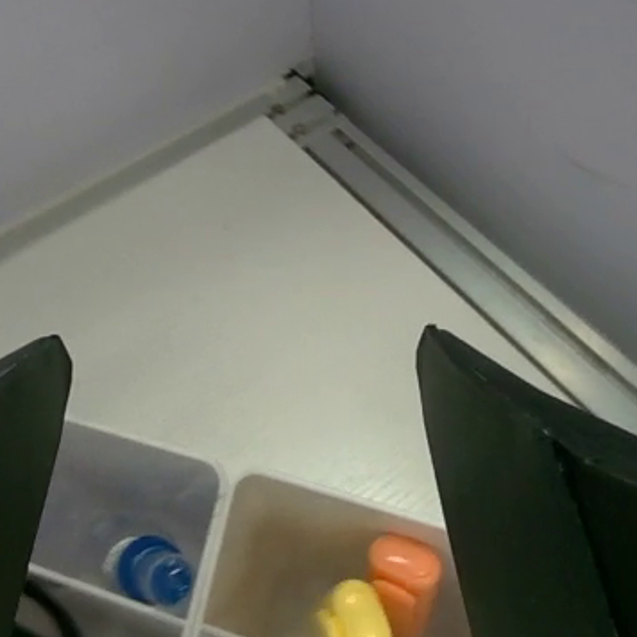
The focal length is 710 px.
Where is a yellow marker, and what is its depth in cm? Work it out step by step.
Pixel: (353, 620)
Edge pixels: (324, 636), (384, 611)
Apparent size = √((384 − 324)² + (636 − 611)²) = 65 px
Physical size ≈ 2.0 cm
Depth = focal length × physical size ÷ apparent size = 710 × 2.0 ÷ 65 = 21.8 cm
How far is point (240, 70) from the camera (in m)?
0.54
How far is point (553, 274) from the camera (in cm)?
43.4
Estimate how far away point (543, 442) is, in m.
0.09
